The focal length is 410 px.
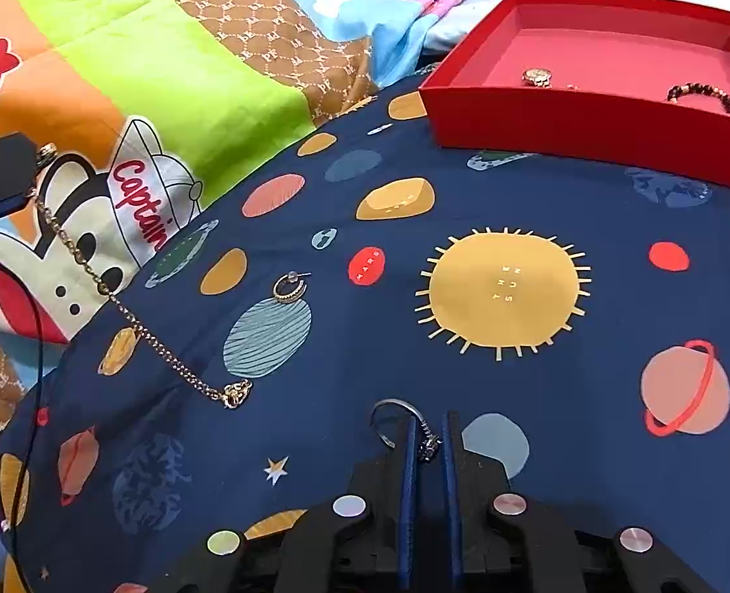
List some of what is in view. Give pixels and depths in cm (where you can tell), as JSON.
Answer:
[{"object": "thin silver ring", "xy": [395, 421]}, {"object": "planet-print sheet", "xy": [559, 201], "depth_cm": 18.2}, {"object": "gold chain", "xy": [166, 354]}]

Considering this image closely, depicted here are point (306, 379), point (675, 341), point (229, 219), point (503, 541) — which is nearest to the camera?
point (503, 541)

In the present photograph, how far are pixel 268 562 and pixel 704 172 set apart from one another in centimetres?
25.3

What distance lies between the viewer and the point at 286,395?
16.0 centimetres

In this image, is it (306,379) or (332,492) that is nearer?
(332,492)

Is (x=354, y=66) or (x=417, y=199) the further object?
(x=354, y=66)

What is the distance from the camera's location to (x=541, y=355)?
0.437 ft

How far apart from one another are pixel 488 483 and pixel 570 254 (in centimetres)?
11.4

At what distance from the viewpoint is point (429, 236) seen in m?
0.194

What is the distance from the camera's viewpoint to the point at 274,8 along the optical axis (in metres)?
0.386

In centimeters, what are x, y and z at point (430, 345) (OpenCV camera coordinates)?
(2.5, 1.8, 15.2)

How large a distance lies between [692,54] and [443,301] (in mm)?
355

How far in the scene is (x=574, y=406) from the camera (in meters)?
0.116

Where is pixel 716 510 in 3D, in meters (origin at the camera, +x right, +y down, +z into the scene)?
(0.101, 0.062, 0.073)

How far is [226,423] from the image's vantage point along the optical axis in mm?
160

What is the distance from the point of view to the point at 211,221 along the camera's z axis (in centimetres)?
29.9

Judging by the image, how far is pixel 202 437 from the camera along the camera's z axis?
0.523 ft

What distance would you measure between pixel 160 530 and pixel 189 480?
27 mm
